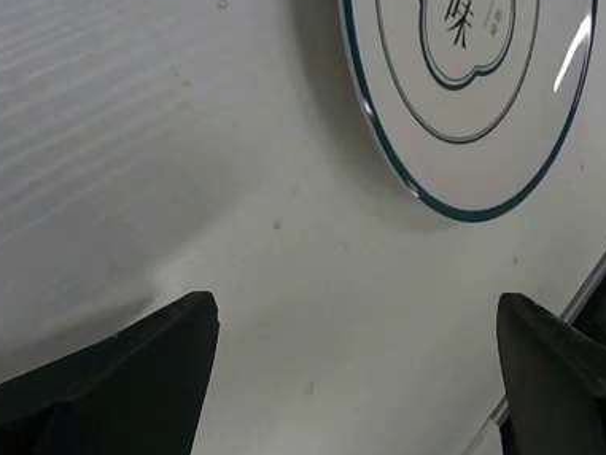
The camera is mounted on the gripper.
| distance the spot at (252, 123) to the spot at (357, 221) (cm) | 5.6 |
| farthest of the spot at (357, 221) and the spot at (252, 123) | spot at (357, 221) |
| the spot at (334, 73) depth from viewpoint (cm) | 19.2 |
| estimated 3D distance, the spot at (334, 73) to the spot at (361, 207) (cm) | 4.6 |
